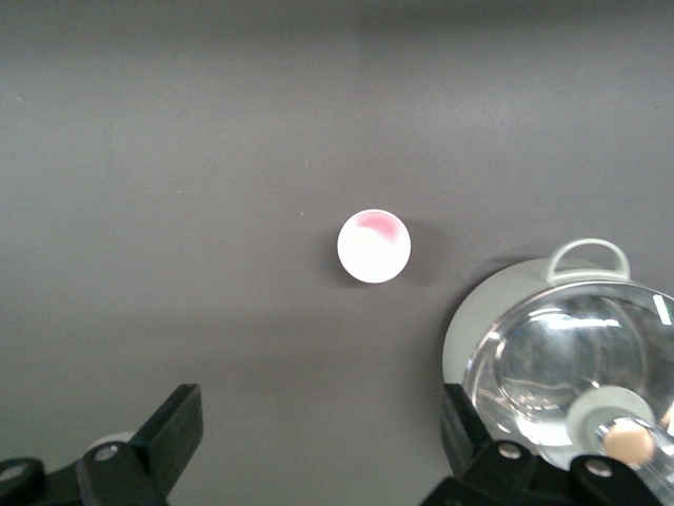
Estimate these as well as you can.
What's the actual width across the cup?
~8.2 centimeters.

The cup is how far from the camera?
~47.8 centimeters.

